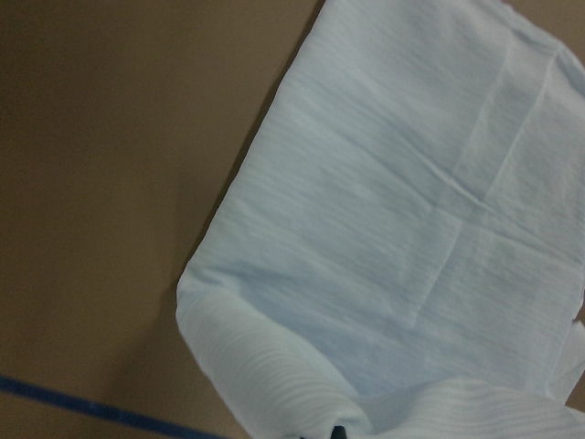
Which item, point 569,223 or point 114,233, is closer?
point 114,233

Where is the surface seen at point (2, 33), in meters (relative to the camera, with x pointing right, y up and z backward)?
(-0.186, 0.121, -0.270)

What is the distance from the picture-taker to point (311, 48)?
12.62 inches

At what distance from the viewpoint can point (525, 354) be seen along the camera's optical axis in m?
0.40

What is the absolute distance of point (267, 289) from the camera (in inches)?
12.73

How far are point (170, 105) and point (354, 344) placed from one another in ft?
0.77

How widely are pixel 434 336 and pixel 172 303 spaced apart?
22.1 cm

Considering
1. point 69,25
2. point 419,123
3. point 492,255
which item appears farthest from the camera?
point 492,255

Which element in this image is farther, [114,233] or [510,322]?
[510,322]

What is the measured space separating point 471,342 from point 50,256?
1.133ft

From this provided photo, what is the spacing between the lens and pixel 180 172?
306 millimetres

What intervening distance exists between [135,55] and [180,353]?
8.50 inches

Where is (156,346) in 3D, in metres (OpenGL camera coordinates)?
(-0.101, -0.092, -0.314)

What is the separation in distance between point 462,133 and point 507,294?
0.15 meters

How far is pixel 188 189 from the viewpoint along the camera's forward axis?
0.31 m

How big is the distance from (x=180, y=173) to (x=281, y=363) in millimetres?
166

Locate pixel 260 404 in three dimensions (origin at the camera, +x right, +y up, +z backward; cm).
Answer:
(-1.4, -8.0, -18.6)

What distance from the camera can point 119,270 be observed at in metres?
0.30

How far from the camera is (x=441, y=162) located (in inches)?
13.94

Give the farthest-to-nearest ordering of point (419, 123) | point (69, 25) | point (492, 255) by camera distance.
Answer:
point (492, 255) > point (419, 123) > point (69, 25)

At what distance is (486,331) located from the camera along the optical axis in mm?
381

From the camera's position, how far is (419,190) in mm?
351
